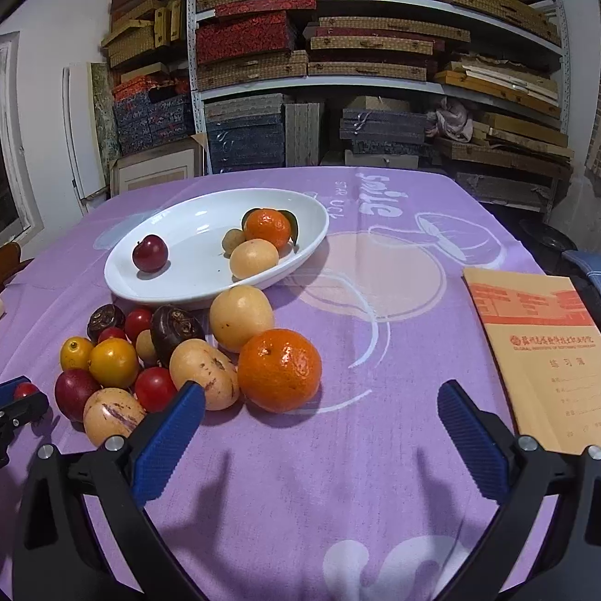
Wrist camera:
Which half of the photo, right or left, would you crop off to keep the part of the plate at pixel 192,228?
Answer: Right
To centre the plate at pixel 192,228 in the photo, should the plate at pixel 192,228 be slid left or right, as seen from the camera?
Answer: Right
